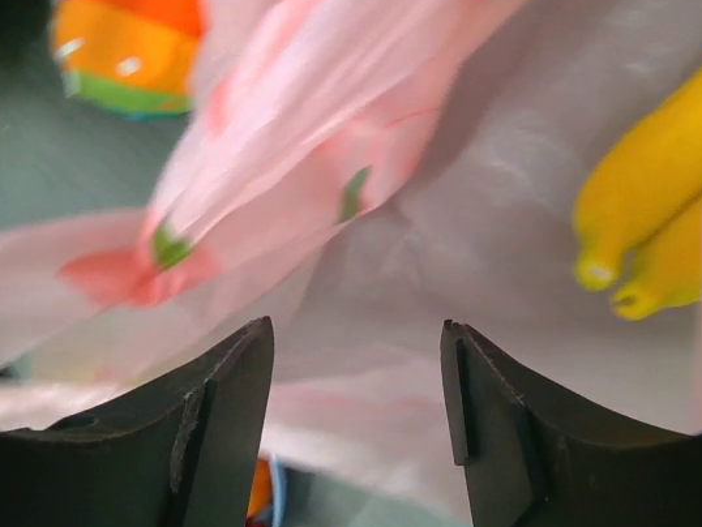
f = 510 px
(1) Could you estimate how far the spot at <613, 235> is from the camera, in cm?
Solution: 19.8 cm
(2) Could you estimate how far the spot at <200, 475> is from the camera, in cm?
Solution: 8.7 cm
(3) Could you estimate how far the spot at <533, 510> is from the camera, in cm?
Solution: 7.2 cm
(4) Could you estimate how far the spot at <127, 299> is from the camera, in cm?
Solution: 18.7 cm
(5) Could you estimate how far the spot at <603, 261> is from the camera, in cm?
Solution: 19.4 cm
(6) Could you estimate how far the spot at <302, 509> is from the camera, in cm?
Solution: 35.2 cm
